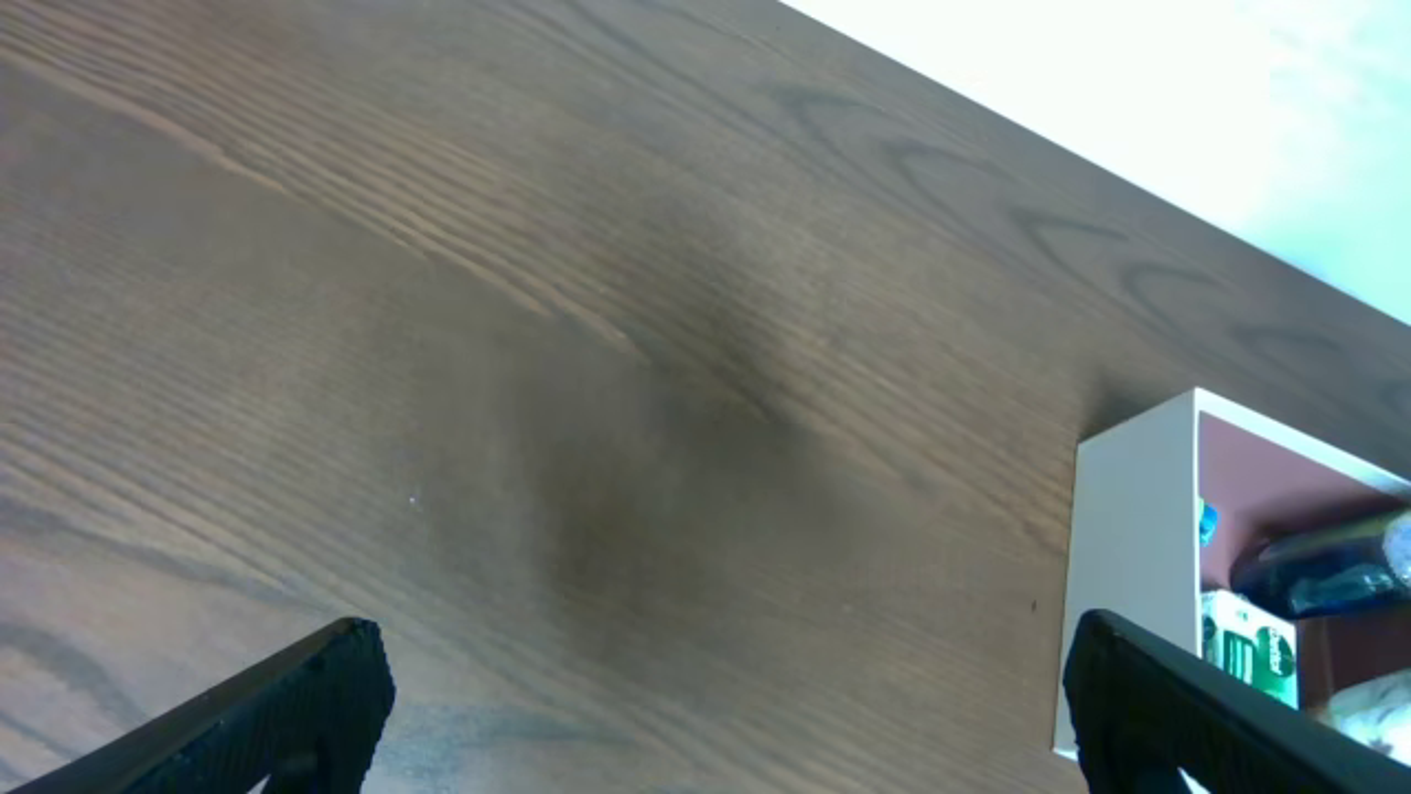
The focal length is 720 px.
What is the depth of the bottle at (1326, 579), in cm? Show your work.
Physical span ≈ 4.4 cm
Edge pixels: (1318, 533), (1333, 611)
Span in pixels = √((1333 - 1318)² + (611 - 533)²) = 79 px
Distance = focal length · physical span / span in pixels = 720 · 4.4 / 79 = 40.1 cm
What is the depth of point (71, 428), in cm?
31.9
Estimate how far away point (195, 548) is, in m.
0.313
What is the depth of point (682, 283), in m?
0.434
